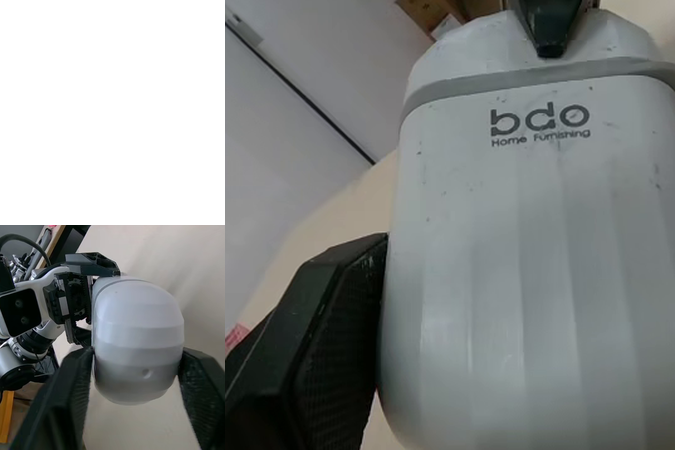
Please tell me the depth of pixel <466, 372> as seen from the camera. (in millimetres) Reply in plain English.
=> About 71 mm.
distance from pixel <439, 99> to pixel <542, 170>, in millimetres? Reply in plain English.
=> The distance is about 30 mm.
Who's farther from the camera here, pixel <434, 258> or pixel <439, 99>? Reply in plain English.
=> It would be pixel <439, 99>.
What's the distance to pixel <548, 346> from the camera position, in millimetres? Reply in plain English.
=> It's roughly 68 mm from the lens.
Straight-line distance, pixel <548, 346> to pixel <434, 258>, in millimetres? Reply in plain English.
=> Approximately 24 mm.
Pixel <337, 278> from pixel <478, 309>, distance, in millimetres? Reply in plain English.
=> 23 mm
